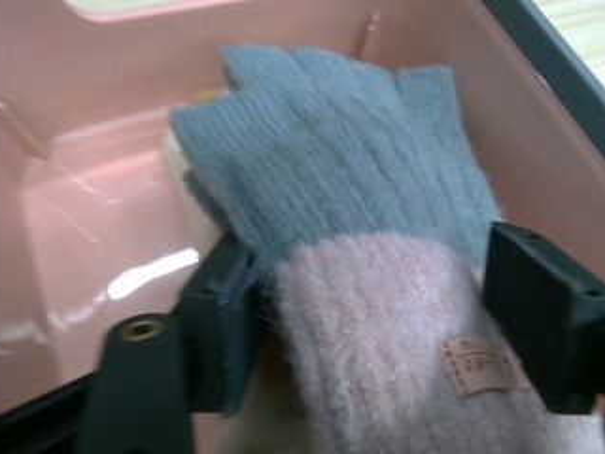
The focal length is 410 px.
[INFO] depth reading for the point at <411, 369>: 0.082m
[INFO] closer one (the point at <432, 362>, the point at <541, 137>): the point at <432, 362>
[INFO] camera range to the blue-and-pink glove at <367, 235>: 0.098m
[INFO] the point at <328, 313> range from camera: 0.087m
